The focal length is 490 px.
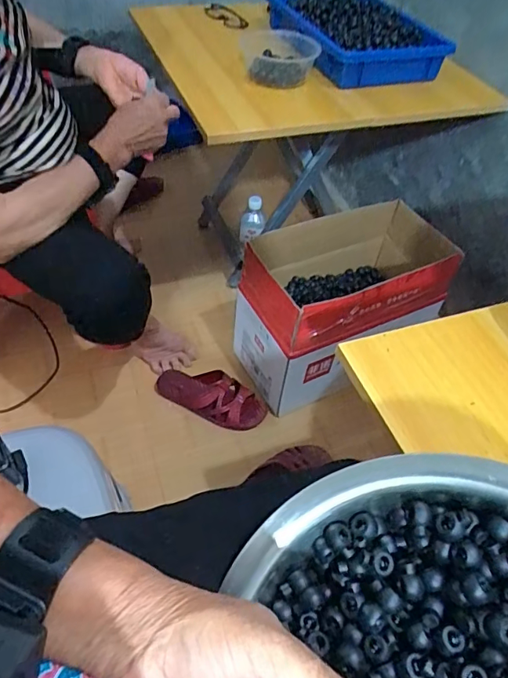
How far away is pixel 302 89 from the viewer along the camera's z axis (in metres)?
0.911

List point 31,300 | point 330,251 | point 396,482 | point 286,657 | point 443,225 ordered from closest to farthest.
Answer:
point 286,657
point 396,482
point 31,300
point 330,251
point 443,225

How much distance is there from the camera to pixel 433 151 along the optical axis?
1.143 meters

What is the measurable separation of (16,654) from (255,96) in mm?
922

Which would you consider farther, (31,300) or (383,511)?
(31,300)

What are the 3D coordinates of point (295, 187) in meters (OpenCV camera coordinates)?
(0.095, -0.344, 1.114)

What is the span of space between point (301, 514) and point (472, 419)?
206mm

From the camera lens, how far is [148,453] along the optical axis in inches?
38.08

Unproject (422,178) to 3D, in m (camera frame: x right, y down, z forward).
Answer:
(0.413, -0.392, 1.202)

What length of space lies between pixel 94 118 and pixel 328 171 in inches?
33.17

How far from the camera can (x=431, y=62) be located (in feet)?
3.068

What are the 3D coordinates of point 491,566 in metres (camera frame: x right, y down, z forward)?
(0.146, 0.139, 0.302)

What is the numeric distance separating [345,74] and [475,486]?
811 millimetres

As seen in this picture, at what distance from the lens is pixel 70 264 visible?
26.44 inches

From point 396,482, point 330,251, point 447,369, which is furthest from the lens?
point 330,251

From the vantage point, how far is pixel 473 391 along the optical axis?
466 mm

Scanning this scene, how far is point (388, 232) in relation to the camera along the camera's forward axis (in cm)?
107.2

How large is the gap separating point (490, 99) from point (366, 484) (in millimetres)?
894

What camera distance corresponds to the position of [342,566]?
332 millimetres

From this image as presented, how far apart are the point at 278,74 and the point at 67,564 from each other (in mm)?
872

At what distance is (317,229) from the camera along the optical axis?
3.247 feet

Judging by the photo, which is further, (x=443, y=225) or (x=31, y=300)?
(x=443, y=225)

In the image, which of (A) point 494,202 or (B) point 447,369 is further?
(A) point 494,202
